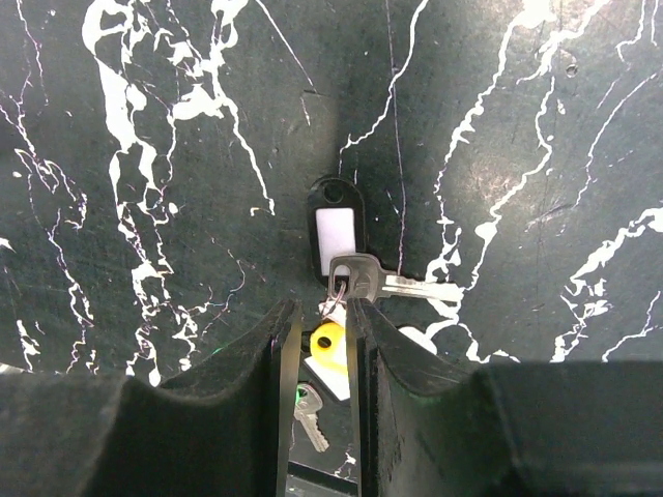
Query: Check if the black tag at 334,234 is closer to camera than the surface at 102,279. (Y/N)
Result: Y
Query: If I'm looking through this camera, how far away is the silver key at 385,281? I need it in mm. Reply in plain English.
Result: Looks like 162 millimeters.
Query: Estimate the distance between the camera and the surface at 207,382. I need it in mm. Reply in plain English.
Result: It's about 74 millimeters away.
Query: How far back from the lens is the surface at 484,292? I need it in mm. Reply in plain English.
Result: 158 millimeters.
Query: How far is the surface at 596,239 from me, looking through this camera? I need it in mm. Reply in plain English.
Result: The depth is 140 millimeters.
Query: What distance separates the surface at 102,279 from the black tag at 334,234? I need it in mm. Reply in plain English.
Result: It's about 119 millimeters.
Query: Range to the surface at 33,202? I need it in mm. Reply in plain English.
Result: Close to 179 millimeters.
